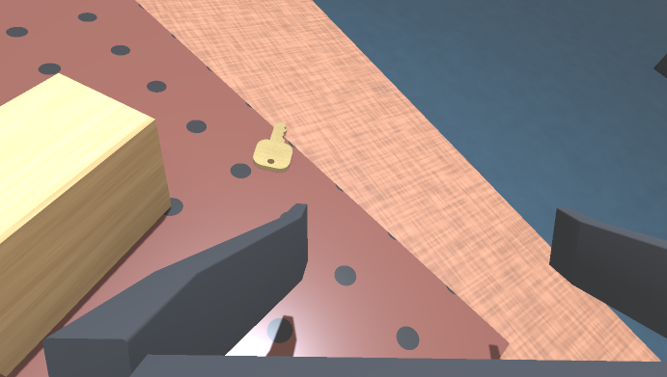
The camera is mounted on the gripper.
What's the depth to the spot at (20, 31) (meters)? Roughly 0.282 m.
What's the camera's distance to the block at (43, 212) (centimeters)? The block at (43, 212) sits about 14.1 cm away.
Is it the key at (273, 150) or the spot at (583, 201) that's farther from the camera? the spot at (583, 201)
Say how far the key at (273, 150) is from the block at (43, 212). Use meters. Straight line: 0.130 m.
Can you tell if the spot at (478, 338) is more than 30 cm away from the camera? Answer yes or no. No
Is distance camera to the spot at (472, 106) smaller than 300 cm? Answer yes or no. Yes
